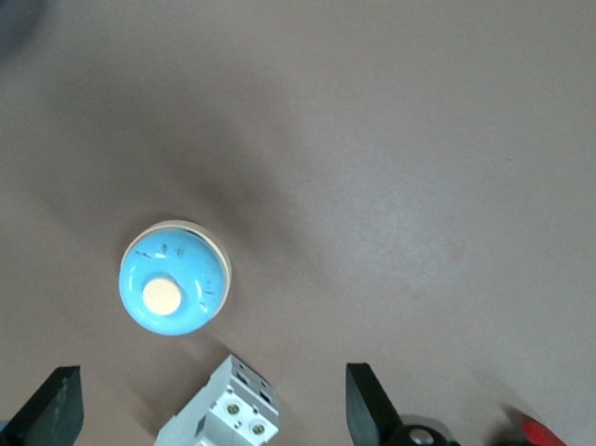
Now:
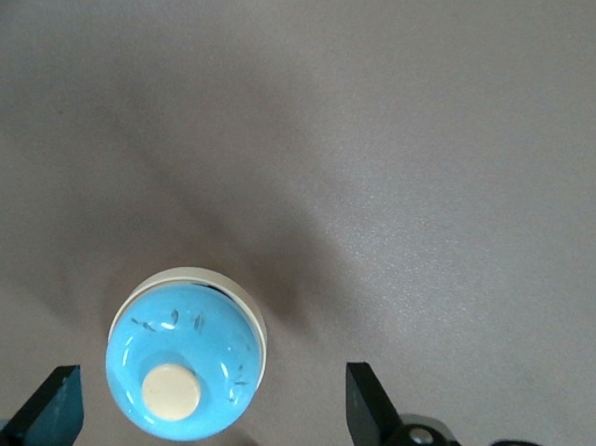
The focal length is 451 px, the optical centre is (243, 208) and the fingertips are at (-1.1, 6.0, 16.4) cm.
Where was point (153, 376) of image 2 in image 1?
[151, 285]
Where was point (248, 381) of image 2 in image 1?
[214, 292]
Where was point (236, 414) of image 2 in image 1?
[207, 316]
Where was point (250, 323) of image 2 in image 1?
[217, 255]
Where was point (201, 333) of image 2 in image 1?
[182, 259]
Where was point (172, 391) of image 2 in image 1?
[162, 296]
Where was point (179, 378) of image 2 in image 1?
[167, 287]
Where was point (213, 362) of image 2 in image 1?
[189, 278]
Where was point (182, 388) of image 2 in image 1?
[169, 294]
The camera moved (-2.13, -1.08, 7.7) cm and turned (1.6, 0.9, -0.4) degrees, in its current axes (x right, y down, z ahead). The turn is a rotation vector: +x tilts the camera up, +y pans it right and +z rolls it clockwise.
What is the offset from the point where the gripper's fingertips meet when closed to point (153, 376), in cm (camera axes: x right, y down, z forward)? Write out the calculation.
Match in image 1: (151, 285)
Lens distortion: small
With the camera's turn undone = (151, 285) rotated by (-1.6, -0.9, 0.4) degrees = (143, 298)
Parallax in y = 298 - 376 = -78 px
Pixels from centre = 298 - 208 = 90 px
Depth = (focal length * move down - pixels from centre * move ahead) / parallax = (451 * (-1.08) - 90 * 7.7) / (-78) = (-487.08 - 693) / (-78) = -1180.08 / (-78) = 15.1 cm
Right of the camera = (x - centre x) * depth / focal length = (153 - 243) * 15.1 / 451 = -3.0 cm
Down from the camera = (y - centre y) * depth / focal length = (376 - 208) * 15.1 / 451 = 5.6 cm
From the fingertips = (right, down, depth) - fingertips = (-3.0, 5.6, 15.1) - (-1.1, 6.0, 16.4) = (-1.9, -0.4, -1.3) cm
Between the fingers? yes
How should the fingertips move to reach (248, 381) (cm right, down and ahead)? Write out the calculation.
Match in image 1: (214, 292)
Lens distortion: small
With the camera's turn undone = (214, 292) rotated by (-1.6, -0.9, 0.4) degrees = (206, 305)
Parallax in y = 305 - 381 = -76 px
Pixels from centre = 305 - 208 = 97 px
Depth = (focal length * move down - pixels from centre * move ahead) / parallax = (451 * (-1.08) - 97 * 7.7) / (-76) = (-487.08 - 746.9) / (-76) = -1233.98 / (-76) = 16.2 cm
Right of the camera = (x - centre x) * depth / focal length = (248 - 243) * 16.2 / 451 = 0.2 cm
Down from the camera = (y - centre y) * depth / focal length = (381 - 208) * 16.2 / 451 = 6.2 cm
From the fingertips = (right, down, depth) - fingertips = (0.2, 6.2, 16.2) - (-1.1, 6.0, 16.4) = (1.3, 0.2, -0.2) cm
Between the fingers? yes
